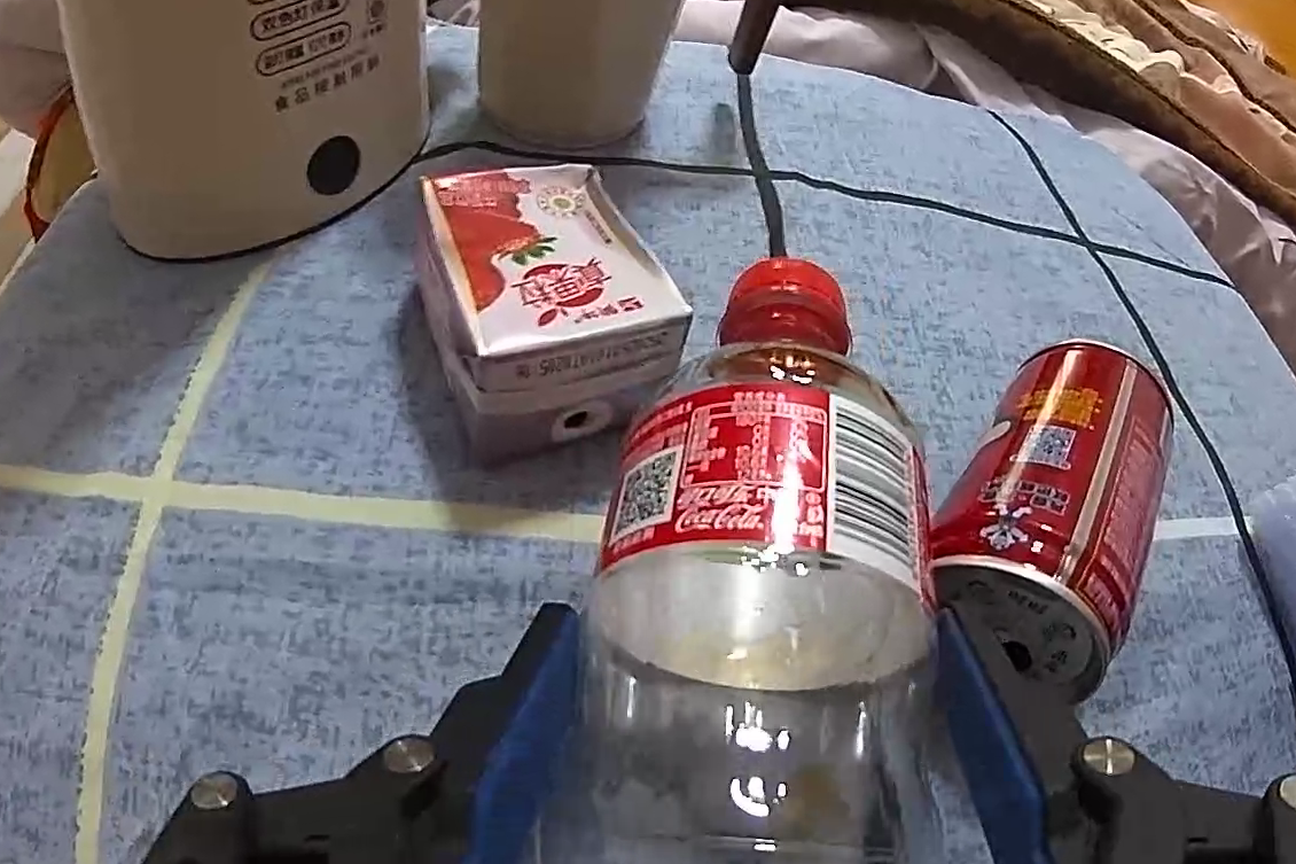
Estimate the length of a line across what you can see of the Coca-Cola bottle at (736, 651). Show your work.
Actual span ≈ 5.3 cm
Endpoints: (584, 651), (933, 651)
Span in pixels = 933 − 584 = 349 px
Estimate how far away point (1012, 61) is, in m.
0.540
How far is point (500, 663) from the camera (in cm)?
13.1
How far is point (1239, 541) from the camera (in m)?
0.207
